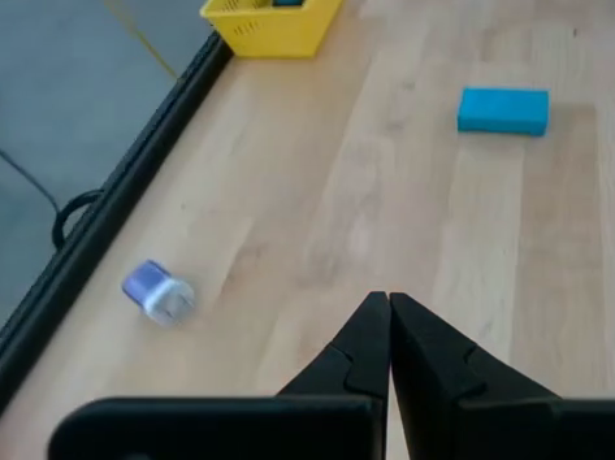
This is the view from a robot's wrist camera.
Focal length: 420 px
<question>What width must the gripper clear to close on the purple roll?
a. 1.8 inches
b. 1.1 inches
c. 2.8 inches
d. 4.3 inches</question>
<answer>b</answer>
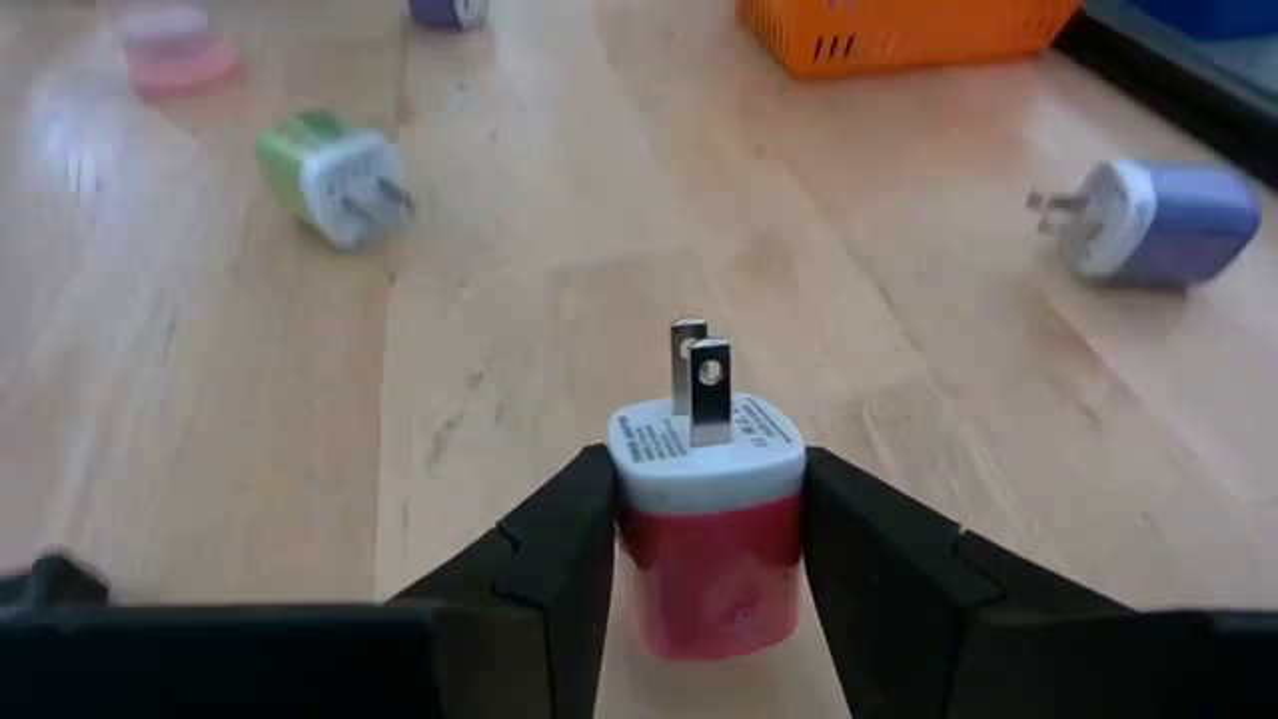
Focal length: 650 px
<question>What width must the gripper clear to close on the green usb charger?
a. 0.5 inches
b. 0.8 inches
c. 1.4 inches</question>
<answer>c</answer>
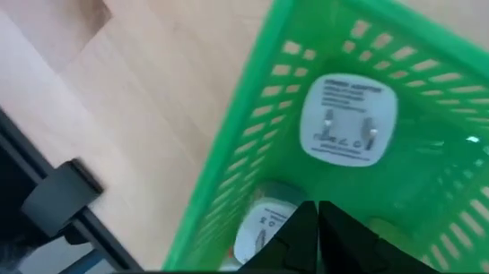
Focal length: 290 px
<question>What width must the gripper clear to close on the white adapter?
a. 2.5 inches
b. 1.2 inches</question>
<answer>b</answer>
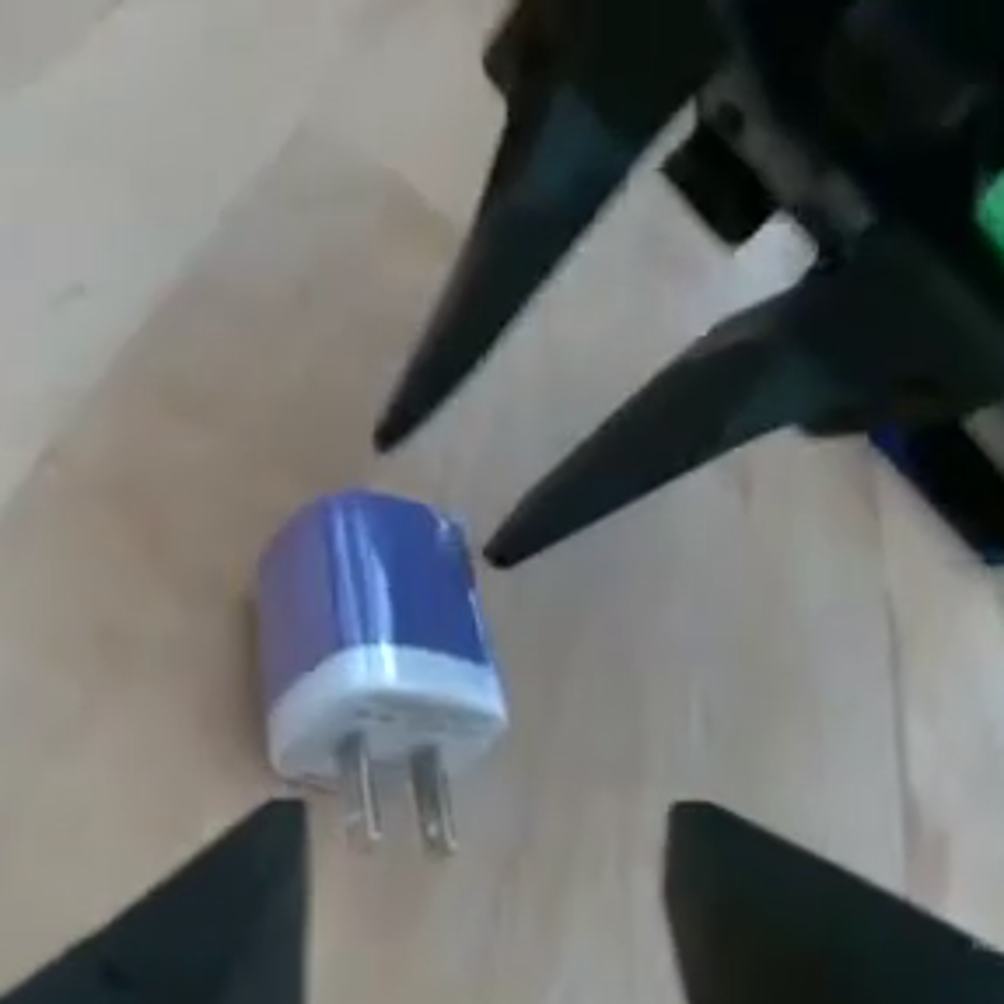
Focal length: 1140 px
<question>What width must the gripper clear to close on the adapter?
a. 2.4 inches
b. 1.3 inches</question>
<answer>b</answer>
